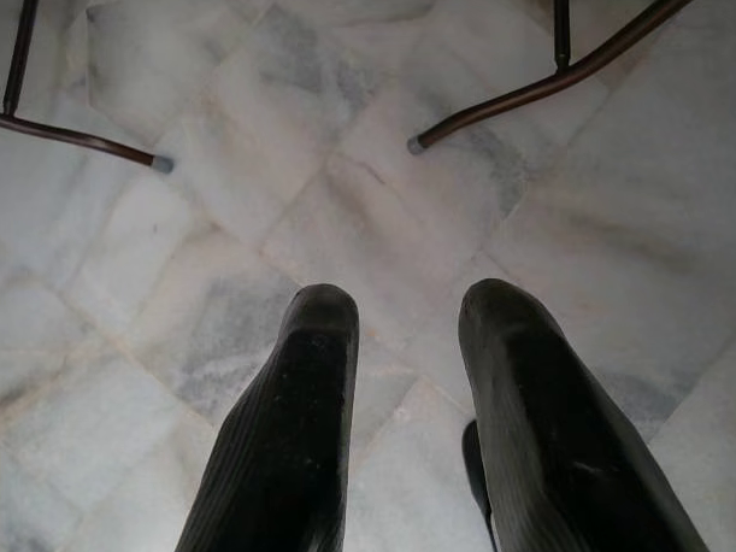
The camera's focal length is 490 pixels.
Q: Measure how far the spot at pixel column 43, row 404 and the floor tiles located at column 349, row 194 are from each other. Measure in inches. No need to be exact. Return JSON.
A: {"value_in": 24}
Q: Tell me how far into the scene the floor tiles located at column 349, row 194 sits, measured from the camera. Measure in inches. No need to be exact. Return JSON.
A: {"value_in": 30}
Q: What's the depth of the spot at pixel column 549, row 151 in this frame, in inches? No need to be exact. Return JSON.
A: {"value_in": 28}
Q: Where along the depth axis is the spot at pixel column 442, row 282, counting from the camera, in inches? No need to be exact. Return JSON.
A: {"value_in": 28}
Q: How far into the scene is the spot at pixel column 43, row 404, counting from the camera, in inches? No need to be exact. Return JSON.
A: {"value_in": 32}
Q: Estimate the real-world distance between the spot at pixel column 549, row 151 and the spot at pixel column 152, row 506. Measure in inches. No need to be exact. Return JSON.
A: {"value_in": 31}
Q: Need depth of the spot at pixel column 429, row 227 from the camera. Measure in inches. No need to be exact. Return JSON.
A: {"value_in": 29}
